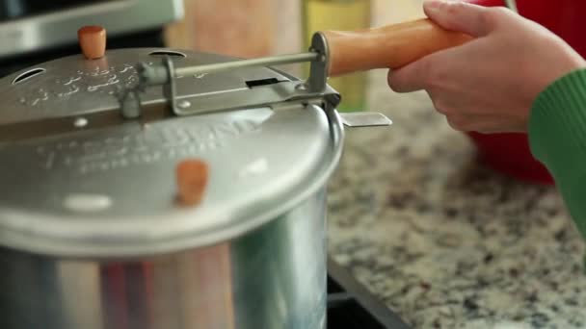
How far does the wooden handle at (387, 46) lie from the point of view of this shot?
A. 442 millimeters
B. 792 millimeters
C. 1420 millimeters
B
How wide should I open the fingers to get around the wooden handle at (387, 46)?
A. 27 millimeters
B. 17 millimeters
A
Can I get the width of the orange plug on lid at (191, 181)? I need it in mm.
17 millimeters
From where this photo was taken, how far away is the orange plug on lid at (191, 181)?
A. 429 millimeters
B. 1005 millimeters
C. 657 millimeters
C
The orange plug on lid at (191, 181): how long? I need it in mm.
26 millimeters
